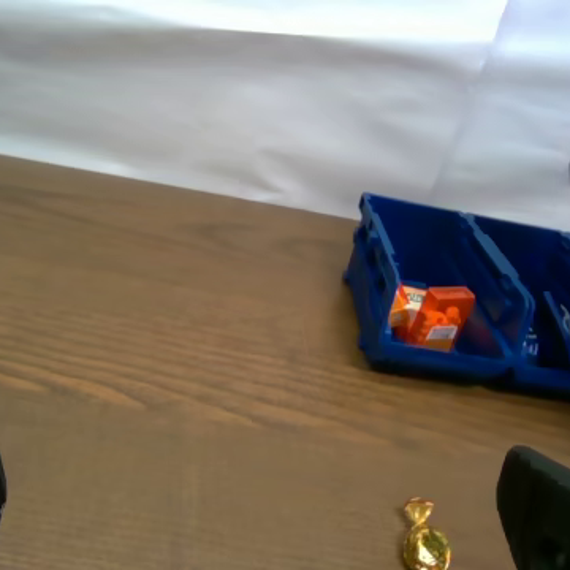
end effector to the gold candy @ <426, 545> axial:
4.3 in
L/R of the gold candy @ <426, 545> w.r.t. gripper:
right
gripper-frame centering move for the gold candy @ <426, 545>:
3.5 in right and 6.4 in down
